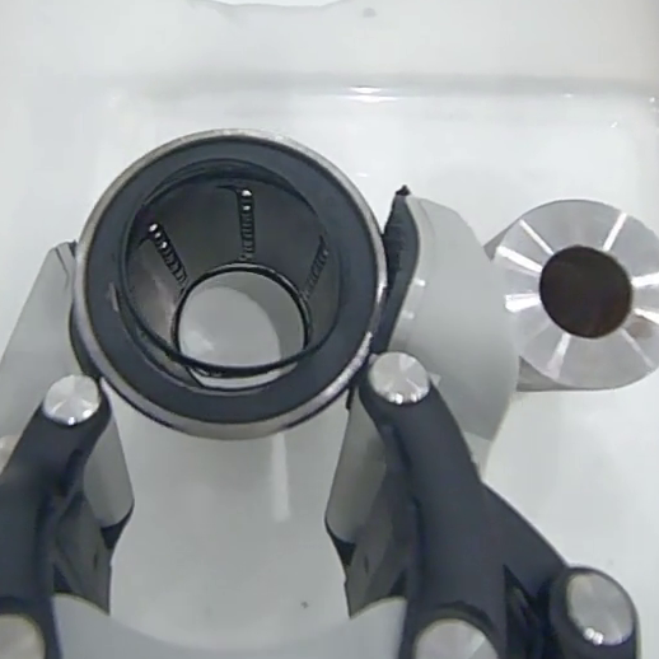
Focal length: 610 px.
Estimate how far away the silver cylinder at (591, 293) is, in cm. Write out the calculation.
True size ~ 3.8 cm
Edges: (571, 200), (612, 388)
Size in pixels = sqrt((612 - 571)**2 + (388 - 200)**2) = 192 px
Distance from the camera = focal length * true size / size in pixels = 610 * 3.8 / 192 = 12.1 cm
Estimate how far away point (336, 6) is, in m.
0.15
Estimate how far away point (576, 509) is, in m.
0.15
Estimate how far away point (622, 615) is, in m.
0.07
